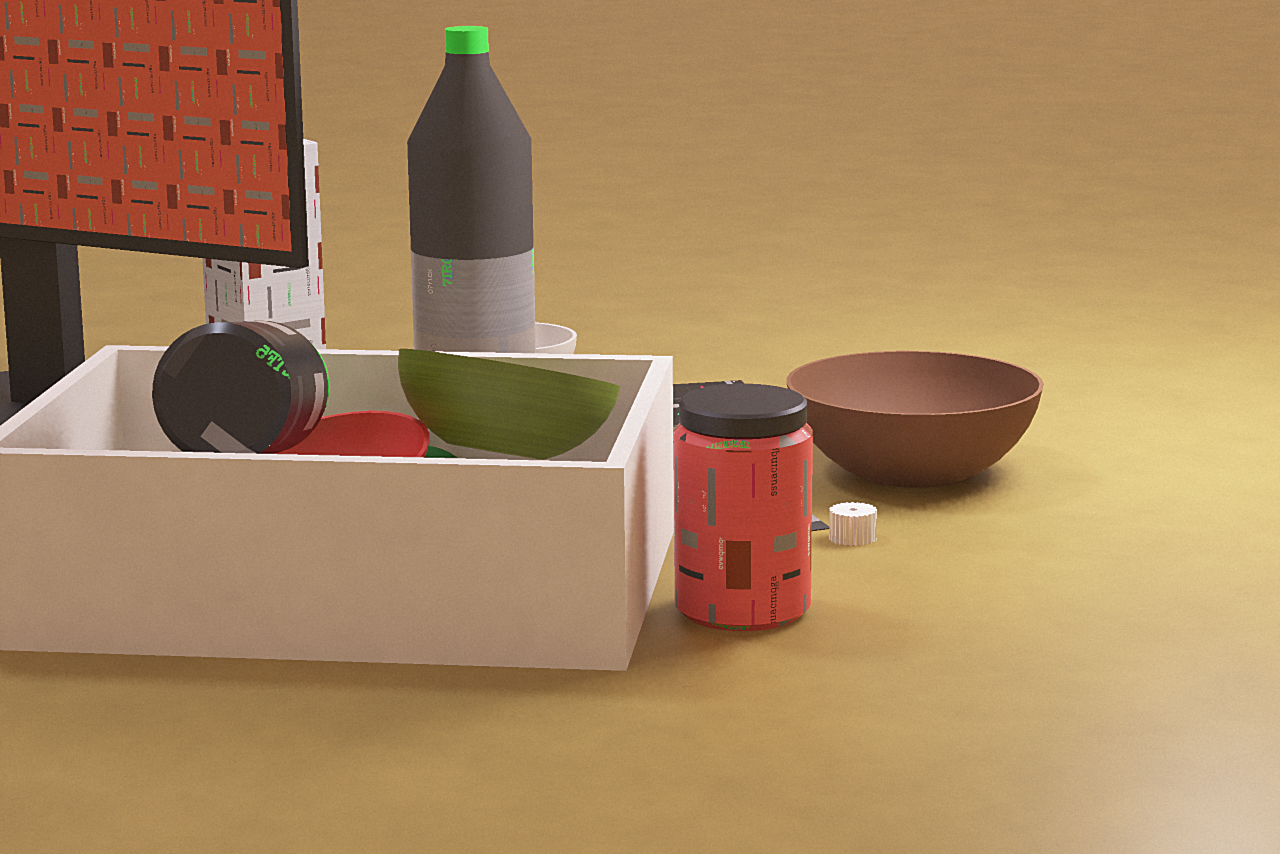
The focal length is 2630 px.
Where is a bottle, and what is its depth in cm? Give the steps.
Location: (471, 210)
Edges: (409, 191), (531, 189)
Size in pixels = √((531 − 409)² + (191 − 189)²) = 122 px
Actual size ≈ 8.6 cm
Distance from the camera = focal length × actual size ÷ size in pixels = 2630 × 8.6 ÷ 122 = 185.4 cm
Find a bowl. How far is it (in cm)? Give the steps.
Location: (503, 403)
Edges: (404, 391), (602, 424)
Size in pixels = √((602 − 404)² + (424 − 391)²) = 201 px
Actual size ≈ 12.3 cm
Distance from the camera = focal length × actual size ÷ size in pixels = 2630 × 12.3 ÷ 201 = 160.9 cm
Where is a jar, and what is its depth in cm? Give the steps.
Location: (240, 388)
Edges: (240, 321), (240, 452)
Size in pixels = 452 − 321 = 131 px
Actual size ≈ 7.6 cm
Distance from the camera = focal length × actual size ÷ size in pixels = 2630 × 7.6 ÷ 131 = 152.6 cm
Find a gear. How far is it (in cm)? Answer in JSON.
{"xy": [853, 524], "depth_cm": 170.9}
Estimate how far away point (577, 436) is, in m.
1.62
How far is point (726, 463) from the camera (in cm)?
152.5
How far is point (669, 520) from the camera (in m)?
1.72
